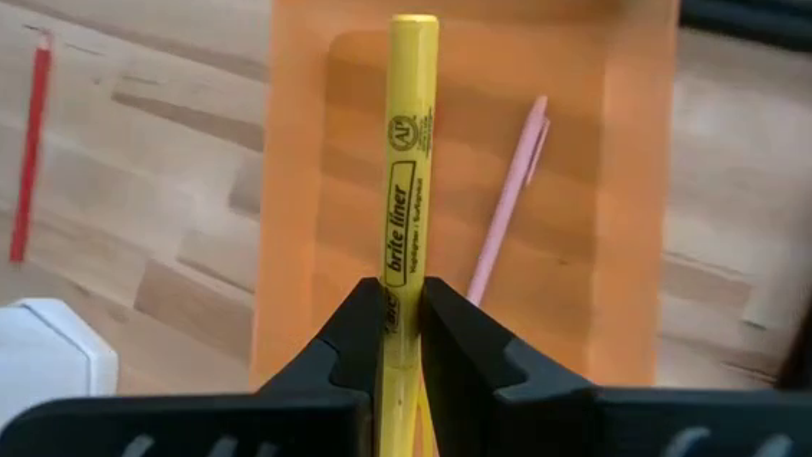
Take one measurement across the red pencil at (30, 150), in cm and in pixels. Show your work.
Physical size ≈ 17.7 cm
Edges: (17, 262), (46, 31)
Size in pixels = √((46 − 17)² + (262 − 31)²) = 233 px
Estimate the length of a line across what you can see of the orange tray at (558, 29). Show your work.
Physical size ≈ 24.1 cm
Edges: (264, 160), (666, 184)
Size in pixels = √((666 − 264)² + (184 − 160)²) = 403 px
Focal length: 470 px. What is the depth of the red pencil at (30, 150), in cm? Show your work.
Distance from the camera = focal length × physical size ÷ size in pixels = 470 × 17.7 ÷ 233 = 35.7 cm
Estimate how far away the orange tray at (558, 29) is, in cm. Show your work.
Distance from the camera = focal length × physical size ÷ size in pixels = 470 × 24.1 ÷ 403 = 28.1 cm
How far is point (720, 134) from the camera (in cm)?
25.2
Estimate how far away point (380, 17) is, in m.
0.292
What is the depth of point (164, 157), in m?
0.326
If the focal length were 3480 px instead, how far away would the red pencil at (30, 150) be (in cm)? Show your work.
Distance from the camera = focal length × physical size ÷ size in pixels = 3480 × 17.7 ÷ 233 = 264.4 cm
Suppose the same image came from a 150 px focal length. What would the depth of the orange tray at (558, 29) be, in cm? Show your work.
Distance from the camera = focal length × physical size ÷ size in pixels = 150 × 24.1 ÷ 403 = 9.0 cm
